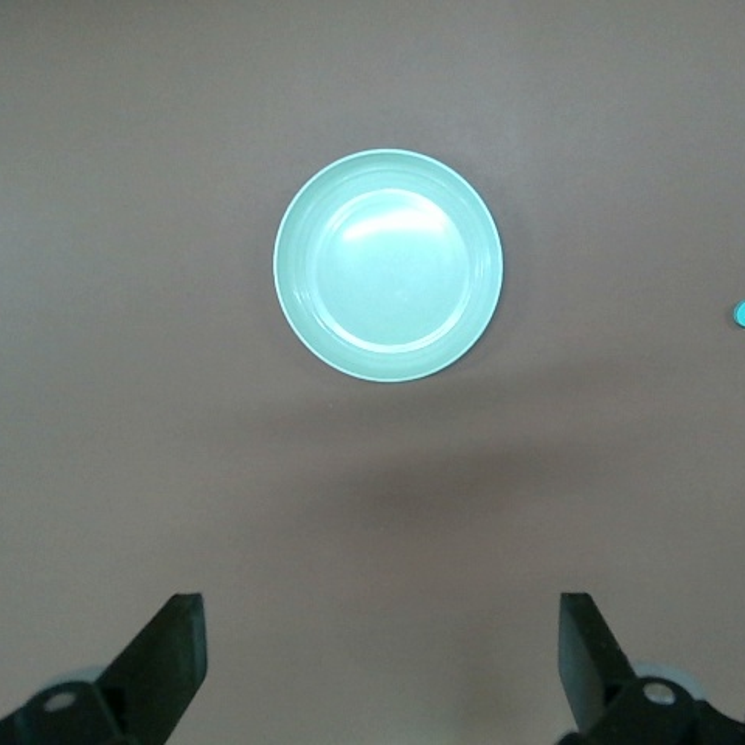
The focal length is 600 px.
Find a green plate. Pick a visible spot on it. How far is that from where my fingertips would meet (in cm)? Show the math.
Where the fingertips would meet: at (384, 606), depth ≈ 16.4 cm
Green plate: at (388, 263), depth ≈ 53.5 cm
Ahead = object depth - fingertip depth = 53.5 - 16.4 = 37.1 cm
Right of the fingertips ≈ -1.9 cm
Down from the fingertips ≈ -16.5 cm
Total distance = √(ahead² + right² + down²) = √(37.1² + (-1.9)² + (-16.5)²) = 40.6 cm
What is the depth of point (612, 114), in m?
0.512
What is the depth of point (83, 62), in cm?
51.9
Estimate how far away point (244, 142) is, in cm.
52.7
